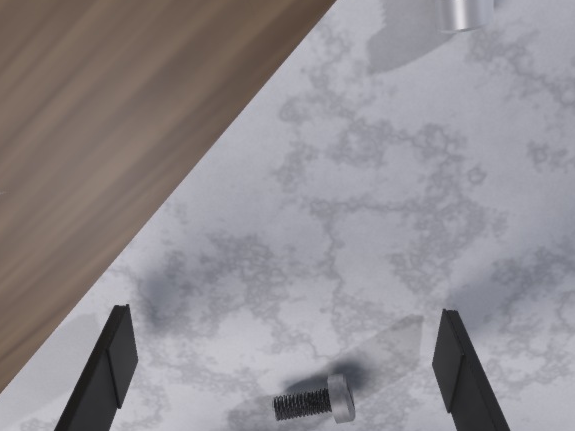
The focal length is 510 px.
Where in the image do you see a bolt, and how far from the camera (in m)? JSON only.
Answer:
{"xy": [319, 401], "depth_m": 0.167}

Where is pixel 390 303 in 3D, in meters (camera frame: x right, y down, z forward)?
(0.032, 0.027, 0.160)

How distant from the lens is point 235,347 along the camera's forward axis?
171mm

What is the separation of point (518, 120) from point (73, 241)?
131mm

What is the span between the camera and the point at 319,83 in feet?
0.43

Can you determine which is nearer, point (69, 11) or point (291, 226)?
point (69, 11)

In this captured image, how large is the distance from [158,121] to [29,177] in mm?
43

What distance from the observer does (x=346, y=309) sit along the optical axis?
162mm

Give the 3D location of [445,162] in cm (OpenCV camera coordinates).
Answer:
(4.3, -1.4, 13.9)

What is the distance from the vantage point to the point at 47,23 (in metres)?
0.13

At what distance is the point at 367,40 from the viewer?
4.95 inches

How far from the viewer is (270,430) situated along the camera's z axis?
0.19m

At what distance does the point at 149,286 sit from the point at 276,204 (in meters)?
0.05

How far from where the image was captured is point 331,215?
14.7cm

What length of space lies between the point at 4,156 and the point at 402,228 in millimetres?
115

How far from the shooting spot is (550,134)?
13.4 cm
